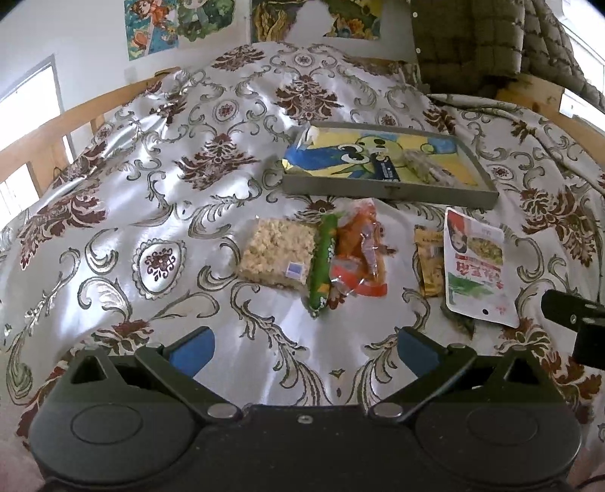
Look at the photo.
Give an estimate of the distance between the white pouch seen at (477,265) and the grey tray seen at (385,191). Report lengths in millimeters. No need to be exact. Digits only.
182
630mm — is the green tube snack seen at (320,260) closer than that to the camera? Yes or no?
Yes.
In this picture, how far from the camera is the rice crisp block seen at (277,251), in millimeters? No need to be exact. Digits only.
307
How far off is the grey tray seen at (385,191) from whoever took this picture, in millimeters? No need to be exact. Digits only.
408
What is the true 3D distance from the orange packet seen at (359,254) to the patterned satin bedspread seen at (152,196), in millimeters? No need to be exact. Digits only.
311
